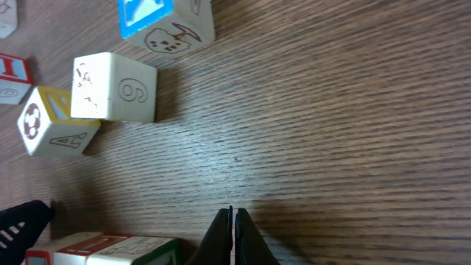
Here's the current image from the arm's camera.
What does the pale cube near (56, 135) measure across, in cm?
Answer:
4.6 centimetres
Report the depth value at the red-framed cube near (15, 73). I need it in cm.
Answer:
19.5 centimetres
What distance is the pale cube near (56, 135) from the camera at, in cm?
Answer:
13.6 centimetres
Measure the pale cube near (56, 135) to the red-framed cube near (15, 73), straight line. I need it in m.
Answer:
0.110 metres
